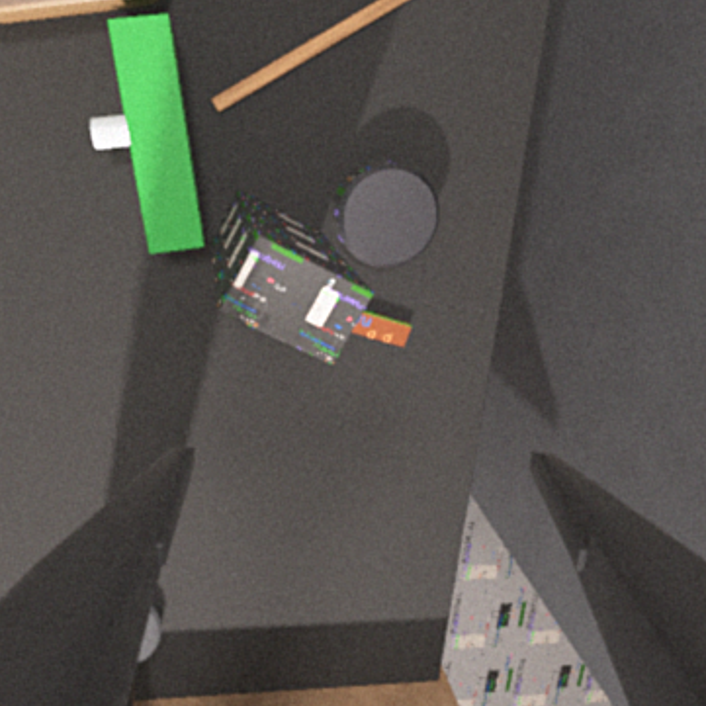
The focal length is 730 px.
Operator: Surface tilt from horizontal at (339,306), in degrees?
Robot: Approximately 0 degrees
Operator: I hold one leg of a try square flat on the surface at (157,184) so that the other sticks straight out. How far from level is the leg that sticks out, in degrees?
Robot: Approximately 90 degrees
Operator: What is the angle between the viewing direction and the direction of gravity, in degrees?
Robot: Approximately 24 degrees
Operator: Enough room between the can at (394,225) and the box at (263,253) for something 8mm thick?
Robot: Yes
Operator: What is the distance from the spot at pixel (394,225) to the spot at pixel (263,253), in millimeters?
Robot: Approximately 198mm
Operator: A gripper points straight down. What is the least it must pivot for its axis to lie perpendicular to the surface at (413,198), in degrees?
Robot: Approximately 0 degrees
